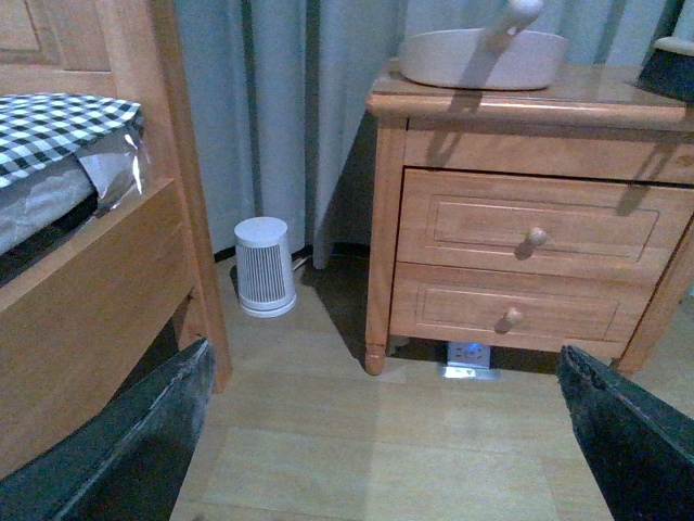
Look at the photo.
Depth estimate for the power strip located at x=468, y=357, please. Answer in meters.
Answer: Roughly 0.786 m.
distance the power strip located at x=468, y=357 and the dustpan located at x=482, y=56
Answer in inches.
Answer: Roughly 19.7 in.
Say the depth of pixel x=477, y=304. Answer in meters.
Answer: Roughly 0.674 m.
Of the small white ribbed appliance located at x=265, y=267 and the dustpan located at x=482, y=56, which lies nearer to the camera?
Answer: The dustpan.
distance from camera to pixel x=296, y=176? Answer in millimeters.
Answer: Roughly 943 mm.
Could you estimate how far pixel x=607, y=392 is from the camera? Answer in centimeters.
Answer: Roughly 8.3 cm.
